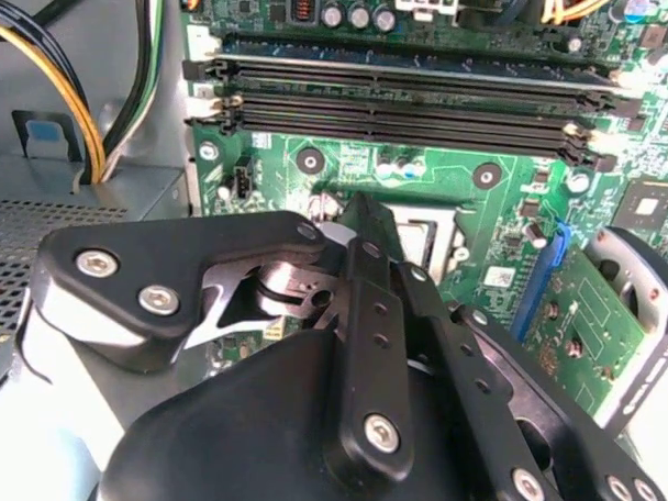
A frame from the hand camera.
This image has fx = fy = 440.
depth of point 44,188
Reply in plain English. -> Point 44,188 lies at roughly 17.8 centimetres from the camera.
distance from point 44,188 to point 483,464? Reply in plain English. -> The estimated distance from point 483,464 to point 44,188 is 19.0 centimetres.
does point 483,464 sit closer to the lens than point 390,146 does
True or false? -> True
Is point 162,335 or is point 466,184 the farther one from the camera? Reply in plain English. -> As for point 162,335 and point 466,184, the farther away is point 466,184.
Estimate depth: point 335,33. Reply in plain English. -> In this image, the depth of point 335,33 is roughly 15.6 centimetres.
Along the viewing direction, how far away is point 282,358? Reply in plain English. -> From the viewpoint of this photo, point 282,358 is 8.2 centimetres away.
